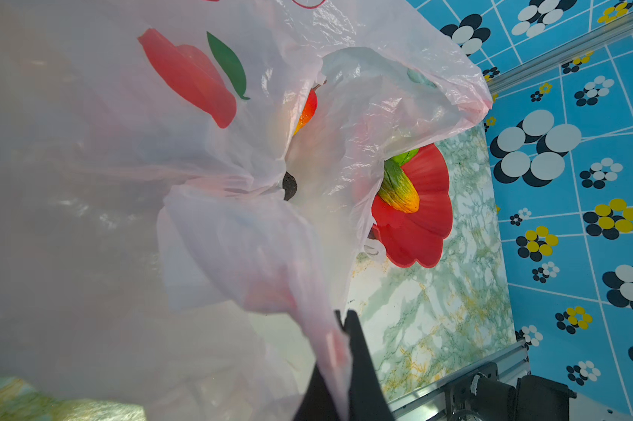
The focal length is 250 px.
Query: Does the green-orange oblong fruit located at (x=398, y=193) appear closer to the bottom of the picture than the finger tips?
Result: No.
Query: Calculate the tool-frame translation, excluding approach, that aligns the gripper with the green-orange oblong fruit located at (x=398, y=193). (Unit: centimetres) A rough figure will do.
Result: Go 9 centimetres right and 10 centimetres down.
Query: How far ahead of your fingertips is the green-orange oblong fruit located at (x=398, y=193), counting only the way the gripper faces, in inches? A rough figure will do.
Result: I'd say 11 inches.
